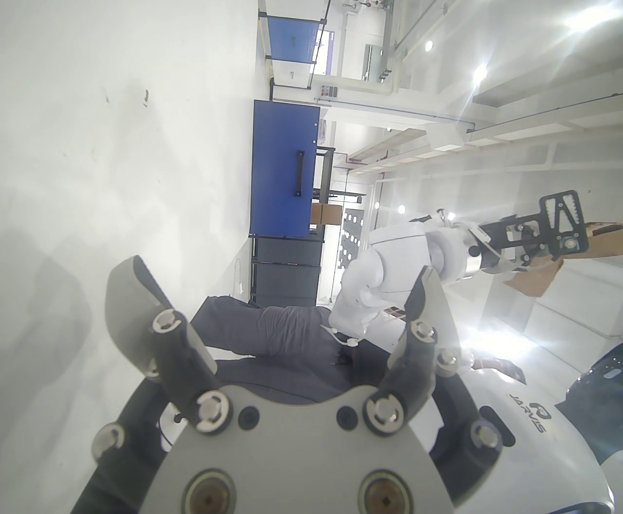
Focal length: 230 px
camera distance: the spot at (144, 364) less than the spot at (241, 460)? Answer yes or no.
No.
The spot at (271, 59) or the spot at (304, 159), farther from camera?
spot at (271, 59)
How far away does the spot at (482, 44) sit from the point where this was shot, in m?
3.74
